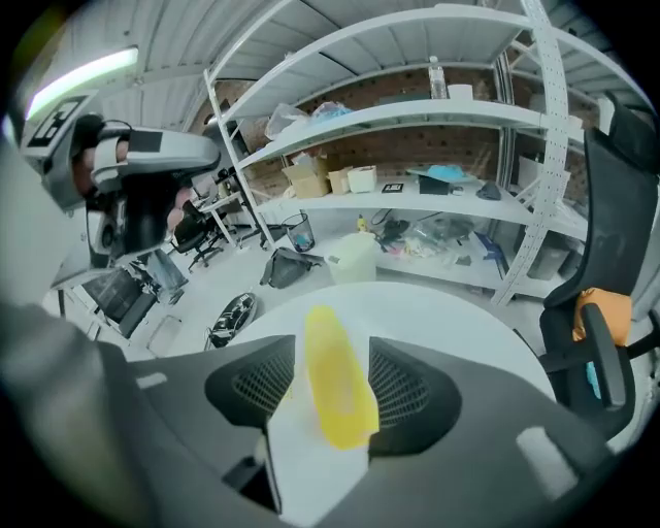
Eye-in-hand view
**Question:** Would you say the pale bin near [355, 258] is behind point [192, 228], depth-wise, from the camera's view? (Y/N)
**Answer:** N

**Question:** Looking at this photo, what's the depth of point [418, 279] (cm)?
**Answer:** around 95.3cm

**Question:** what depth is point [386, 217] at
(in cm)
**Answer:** around 123.5cm

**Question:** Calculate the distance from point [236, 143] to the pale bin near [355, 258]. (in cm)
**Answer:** around 141.1cm

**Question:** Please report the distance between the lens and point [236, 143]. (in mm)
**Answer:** around 1031mm

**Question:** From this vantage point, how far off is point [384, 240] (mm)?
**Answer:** around 1080mm

